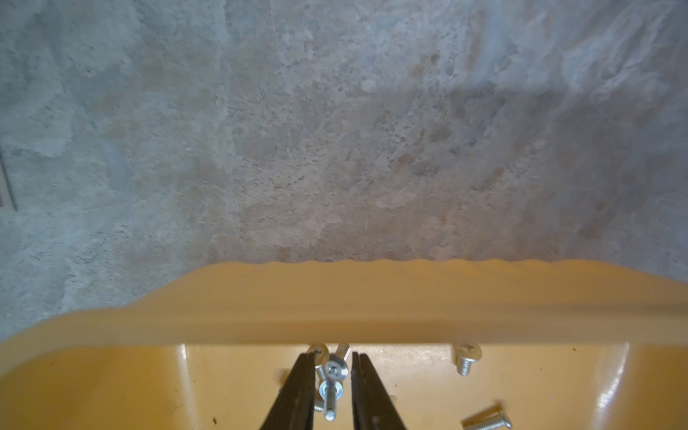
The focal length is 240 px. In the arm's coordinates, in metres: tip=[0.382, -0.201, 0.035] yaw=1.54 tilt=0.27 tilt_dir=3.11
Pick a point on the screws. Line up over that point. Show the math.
Screws: at (335, 372)
Spot straight below the gripper: (335, 330)
Error right in the image ≈ 0.000 m
Error up in the image ≈ -0.017 m
Image right, in the arm's axes = (cos(yaw), sin(yaw)) = (cos(1.54), sin(1.54)) = (0.031, 1.000)
Image up, in the arm's axes = (-sin(yaw), cos(yaw)) = (-1.000, 0.031)
Move = error right · image right + error up · image up = 0.000 · (0.031, 1.000) + (-0.017) · (-1.000, 0.031) = (0.017, -0.001) m
New position = tip + move = (0.382, -0.201) + (0.017, -0.001) = (0.399, -0.202) m
Distance to move = √(0.017² + (-0.001)²) = 0.017 m
Lined up to begin with (within 0.02 m)? 0.017 < 0.02, so yes
